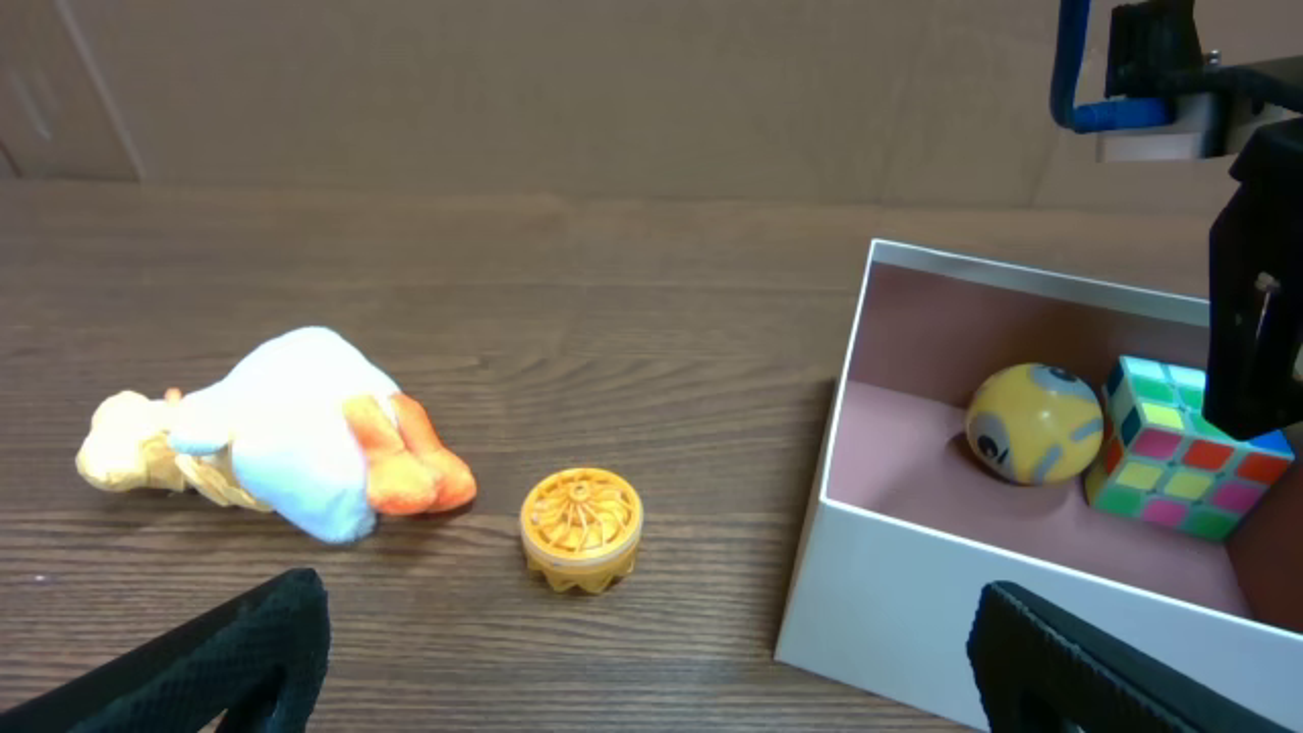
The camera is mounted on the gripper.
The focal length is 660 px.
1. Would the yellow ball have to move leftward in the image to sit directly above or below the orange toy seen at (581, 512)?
yes
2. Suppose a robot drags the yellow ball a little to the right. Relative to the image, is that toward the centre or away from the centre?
away from the centre
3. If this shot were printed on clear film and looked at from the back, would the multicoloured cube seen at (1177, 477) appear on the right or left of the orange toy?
left
